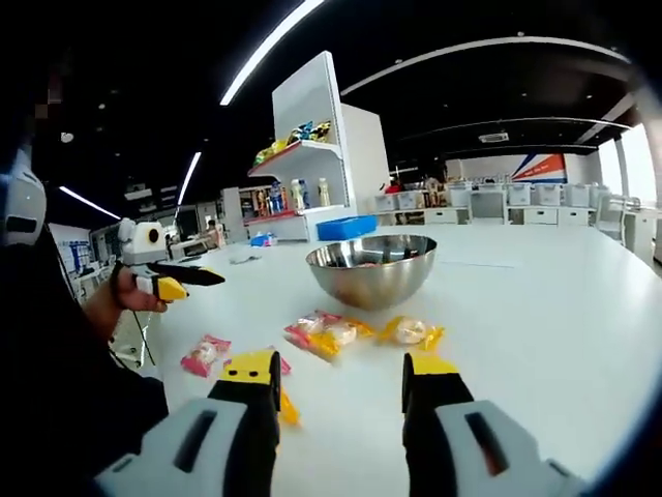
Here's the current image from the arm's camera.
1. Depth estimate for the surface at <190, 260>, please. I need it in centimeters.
about 116.6 cm
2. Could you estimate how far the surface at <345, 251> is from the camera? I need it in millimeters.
about 408 mm
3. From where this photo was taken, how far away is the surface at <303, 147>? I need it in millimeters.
about 1073 mm
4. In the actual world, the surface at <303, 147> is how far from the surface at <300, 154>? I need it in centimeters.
about 11.5 cm
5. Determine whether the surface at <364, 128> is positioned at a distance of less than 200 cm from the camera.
no
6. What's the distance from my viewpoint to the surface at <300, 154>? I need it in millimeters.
about 1182 mm
